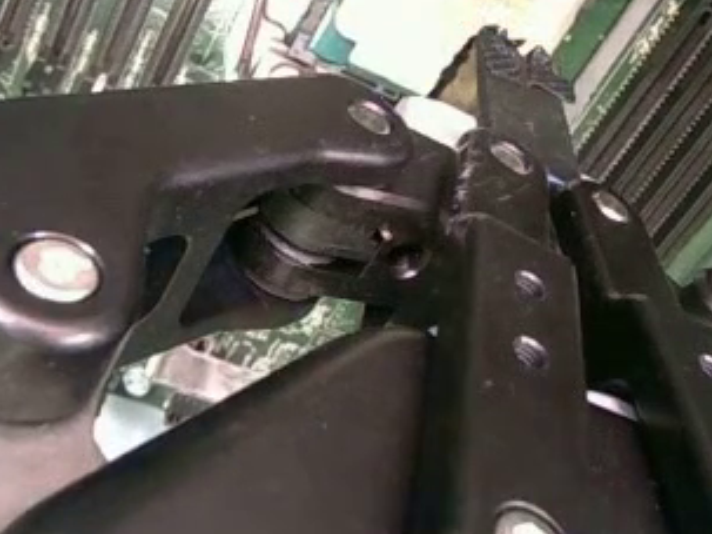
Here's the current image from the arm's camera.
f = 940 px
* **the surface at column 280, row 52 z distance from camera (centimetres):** 19
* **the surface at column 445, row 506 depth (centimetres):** 6
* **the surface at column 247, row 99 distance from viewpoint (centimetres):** 10
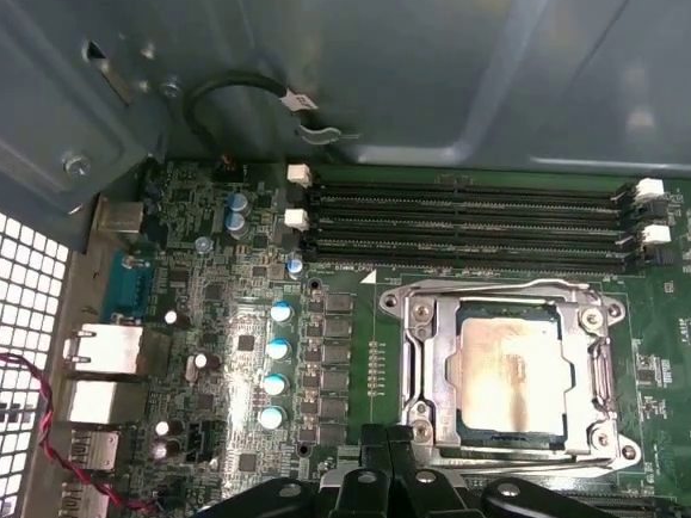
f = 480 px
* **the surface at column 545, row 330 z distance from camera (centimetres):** 19
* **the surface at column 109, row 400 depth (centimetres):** 16
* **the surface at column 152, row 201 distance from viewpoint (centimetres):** 21
